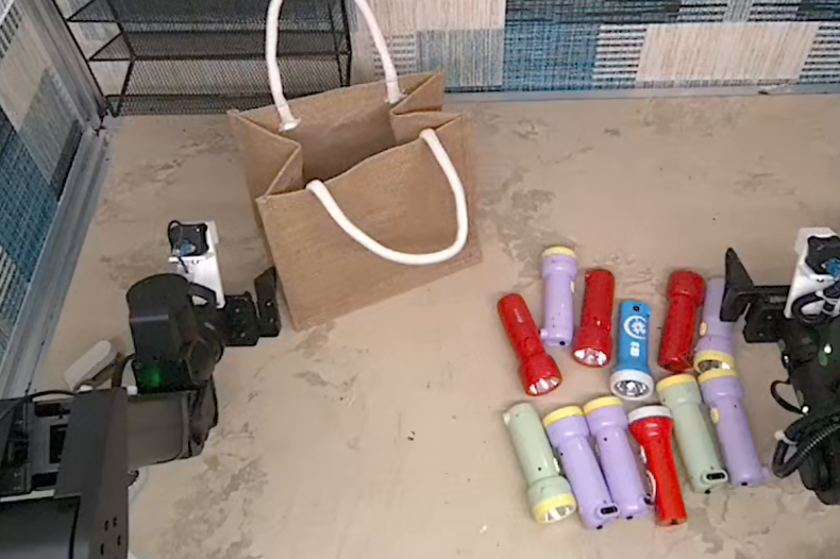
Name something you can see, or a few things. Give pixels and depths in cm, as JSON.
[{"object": "purple flashlight", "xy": [607, 419], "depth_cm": 87.3}, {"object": "purple flashlight", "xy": [569, 428], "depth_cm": 86.9}, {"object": "blue flashlight", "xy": [633, 382], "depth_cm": 91.2}, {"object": "red flashlight", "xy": [592, 348], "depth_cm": 94.3}, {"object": "red flashlight lower row", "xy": [652, 426], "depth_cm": 87.1}]
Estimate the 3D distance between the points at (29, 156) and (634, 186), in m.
0.828
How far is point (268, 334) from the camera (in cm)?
89.3
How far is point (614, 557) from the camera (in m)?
0.821
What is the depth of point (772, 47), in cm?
121.9
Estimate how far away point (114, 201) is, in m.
1.124
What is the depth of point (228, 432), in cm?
91.2
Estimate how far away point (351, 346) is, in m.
0.974
